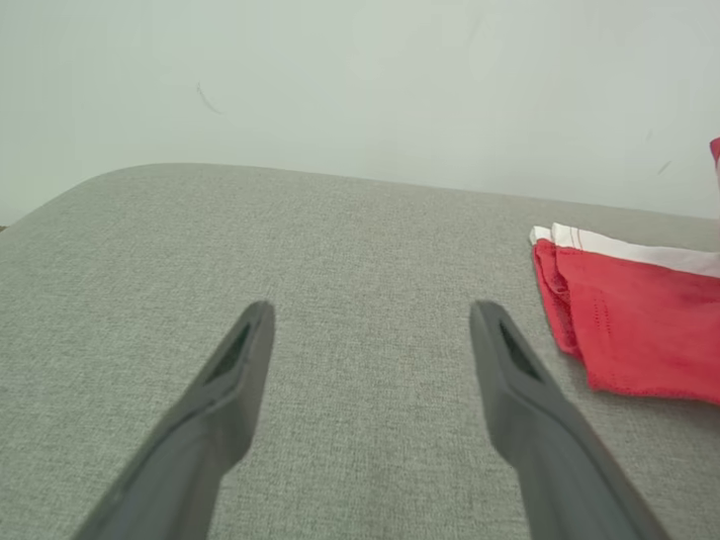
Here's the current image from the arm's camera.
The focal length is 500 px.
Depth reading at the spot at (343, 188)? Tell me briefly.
422 mm, roughly.
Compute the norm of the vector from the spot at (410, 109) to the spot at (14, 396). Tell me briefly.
Close to 487 mm.
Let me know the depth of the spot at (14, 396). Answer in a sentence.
It's roughly 215 mm from the lens.
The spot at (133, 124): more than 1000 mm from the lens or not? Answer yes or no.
no
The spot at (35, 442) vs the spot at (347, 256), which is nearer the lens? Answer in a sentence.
The closer one is the spot at (35, 442).
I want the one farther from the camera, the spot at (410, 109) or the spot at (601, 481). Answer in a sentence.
The spot at (410, 109), it's more distant.
